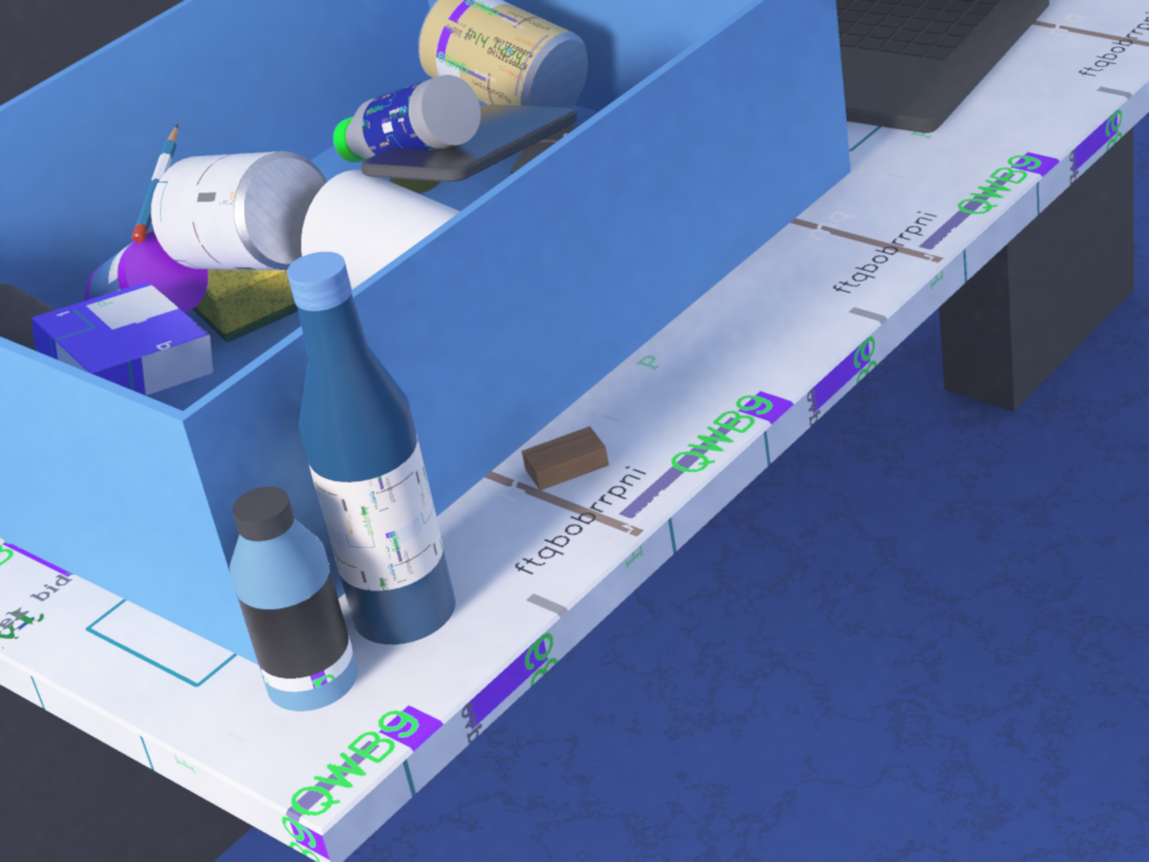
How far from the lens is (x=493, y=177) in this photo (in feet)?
5.418

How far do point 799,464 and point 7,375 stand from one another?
5.394 feet

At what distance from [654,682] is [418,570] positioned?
51.28 inches

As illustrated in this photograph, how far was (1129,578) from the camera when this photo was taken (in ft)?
8.233

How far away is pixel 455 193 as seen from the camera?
1.640 m

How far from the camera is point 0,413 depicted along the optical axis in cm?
127.9

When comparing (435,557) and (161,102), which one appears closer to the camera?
(435,557)

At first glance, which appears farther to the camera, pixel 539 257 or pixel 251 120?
pixel 251 120

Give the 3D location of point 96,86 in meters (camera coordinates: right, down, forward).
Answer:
(-0.333, -0.239, 1.537)

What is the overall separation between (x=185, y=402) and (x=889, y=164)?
1.732 ft

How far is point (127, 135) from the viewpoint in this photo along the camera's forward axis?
5.154 ft

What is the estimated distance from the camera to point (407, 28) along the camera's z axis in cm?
176.1

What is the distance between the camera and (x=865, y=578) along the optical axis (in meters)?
2.577

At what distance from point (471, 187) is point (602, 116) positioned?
314 mm

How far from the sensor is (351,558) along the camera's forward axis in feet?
3.956

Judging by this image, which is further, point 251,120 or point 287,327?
point 251,120

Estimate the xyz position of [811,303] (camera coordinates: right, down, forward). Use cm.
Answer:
(15.6, -8.4, 145.4)
